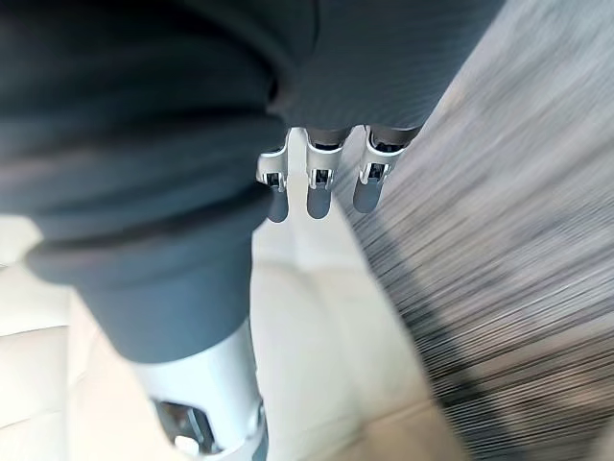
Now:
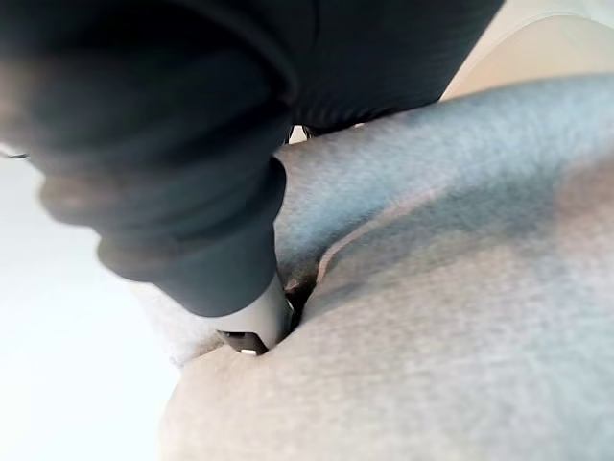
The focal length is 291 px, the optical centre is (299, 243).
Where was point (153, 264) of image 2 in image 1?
moved
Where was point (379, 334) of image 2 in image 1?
out of view
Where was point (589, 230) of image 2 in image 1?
out of view
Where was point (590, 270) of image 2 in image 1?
out of view
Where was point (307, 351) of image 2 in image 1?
out of view
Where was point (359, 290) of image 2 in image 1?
out of view
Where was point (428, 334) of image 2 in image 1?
out of view
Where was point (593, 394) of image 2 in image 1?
out of view
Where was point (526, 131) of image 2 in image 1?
out of view
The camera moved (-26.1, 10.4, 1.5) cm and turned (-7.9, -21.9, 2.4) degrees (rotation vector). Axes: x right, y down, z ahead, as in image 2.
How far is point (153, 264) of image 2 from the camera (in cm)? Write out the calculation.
In image 1: it moved, so can't triangulate
Depth ≈ 6.1 cm
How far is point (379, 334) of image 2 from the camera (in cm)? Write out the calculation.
In image 1: out of view, so can't triangulate
Depth ≈ 8.2 cm
